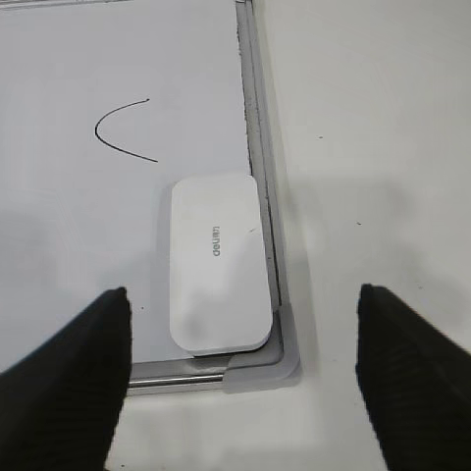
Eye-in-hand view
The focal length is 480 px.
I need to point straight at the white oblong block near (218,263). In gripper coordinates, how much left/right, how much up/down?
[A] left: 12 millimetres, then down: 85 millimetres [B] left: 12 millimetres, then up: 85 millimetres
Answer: [A] left: 12 millimetres, then down: 85 millimetres
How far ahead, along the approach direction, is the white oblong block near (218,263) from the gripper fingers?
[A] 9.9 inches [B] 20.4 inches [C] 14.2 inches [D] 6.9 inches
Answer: [D] 6.9 inches
